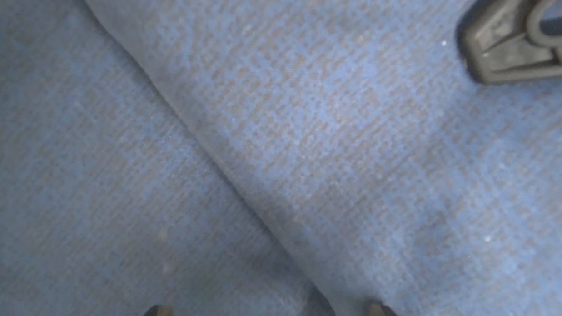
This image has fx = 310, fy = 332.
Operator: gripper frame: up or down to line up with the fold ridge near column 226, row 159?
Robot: Up.
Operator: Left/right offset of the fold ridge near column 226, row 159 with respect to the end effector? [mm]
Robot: 15 mm left.
